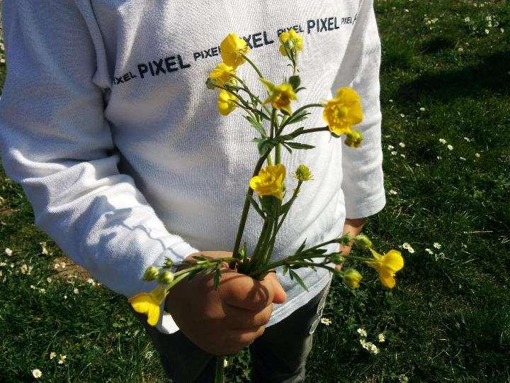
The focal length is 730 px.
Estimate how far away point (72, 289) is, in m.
1.165
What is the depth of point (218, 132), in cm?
61.6
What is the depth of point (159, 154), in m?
0.630
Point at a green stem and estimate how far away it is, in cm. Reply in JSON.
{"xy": [246, 210], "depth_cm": 50.0}
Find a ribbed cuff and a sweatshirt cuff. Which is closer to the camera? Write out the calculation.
Ribbed cuff: at (366, 207), depth ~ 82.9 cm
Sweatshirt cuff: at (176, 257), depth ~ 58.6 cm
Depths: 58.6 < 82.9
Closer: sweatshirt cuff
